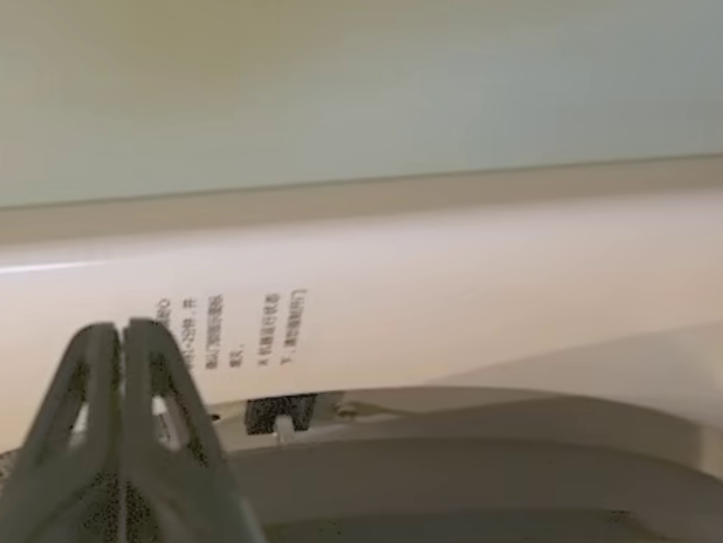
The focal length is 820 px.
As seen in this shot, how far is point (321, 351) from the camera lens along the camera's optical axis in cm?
19.5

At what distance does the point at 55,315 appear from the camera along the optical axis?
16.0 centimetres

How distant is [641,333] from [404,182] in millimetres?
80

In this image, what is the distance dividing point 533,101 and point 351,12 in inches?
1.77

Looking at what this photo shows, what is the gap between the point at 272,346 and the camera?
0.616 feet

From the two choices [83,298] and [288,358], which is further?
[288,358]

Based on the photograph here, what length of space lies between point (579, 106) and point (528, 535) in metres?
0.099

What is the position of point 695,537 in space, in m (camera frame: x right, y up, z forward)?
(0.081, -0.066, 0.234)

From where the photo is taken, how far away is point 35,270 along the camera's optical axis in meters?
0.148

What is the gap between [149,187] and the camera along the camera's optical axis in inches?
6.17

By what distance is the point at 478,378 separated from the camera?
8.67 inches

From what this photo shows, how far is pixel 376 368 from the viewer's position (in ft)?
0.670

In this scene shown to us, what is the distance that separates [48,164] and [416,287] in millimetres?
85

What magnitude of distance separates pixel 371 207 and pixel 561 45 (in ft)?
0.148

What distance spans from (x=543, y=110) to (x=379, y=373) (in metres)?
0.072

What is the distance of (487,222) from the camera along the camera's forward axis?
0.180 meters

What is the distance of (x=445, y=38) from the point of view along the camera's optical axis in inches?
6.01

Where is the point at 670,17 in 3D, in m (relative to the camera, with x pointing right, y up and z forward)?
(0.054, 0.046, 0.163)

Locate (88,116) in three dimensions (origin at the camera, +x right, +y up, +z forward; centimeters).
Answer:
(-4.9, 2.9, 14.3)
